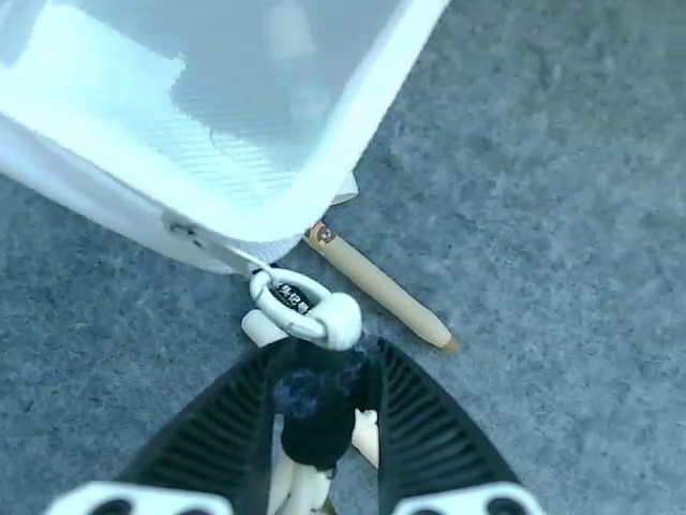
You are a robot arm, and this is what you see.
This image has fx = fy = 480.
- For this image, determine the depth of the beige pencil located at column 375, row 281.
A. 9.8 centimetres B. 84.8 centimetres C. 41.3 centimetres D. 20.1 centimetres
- D.
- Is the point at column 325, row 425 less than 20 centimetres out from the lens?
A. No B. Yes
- B.
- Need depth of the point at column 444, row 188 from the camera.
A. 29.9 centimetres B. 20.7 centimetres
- B.
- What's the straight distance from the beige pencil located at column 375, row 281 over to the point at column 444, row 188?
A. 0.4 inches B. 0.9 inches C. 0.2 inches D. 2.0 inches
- D.
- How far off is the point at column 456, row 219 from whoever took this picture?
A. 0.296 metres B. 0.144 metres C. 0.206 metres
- C.
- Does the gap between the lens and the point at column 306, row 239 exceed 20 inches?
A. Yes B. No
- B.
